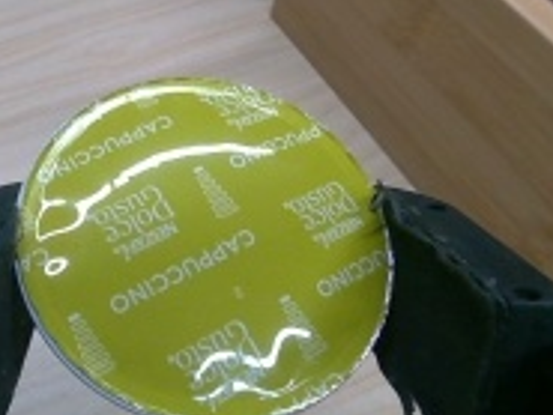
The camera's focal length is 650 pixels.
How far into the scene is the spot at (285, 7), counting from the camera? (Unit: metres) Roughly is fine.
I'd say 0.27 metres.

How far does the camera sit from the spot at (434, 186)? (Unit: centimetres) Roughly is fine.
The spot at (434, 186) sits about 24 centimetres away.

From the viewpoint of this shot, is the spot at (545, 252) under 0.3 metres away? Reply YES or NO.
YES

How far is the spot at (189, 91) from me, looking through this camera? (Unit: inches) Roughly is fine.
I'd estimate 4 inches.

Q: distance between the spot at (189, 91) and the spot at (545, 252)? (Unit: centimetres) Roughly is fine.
Around 15 centimetres.

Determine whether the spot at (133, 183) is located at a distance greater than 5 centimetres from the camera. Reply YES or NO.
YES

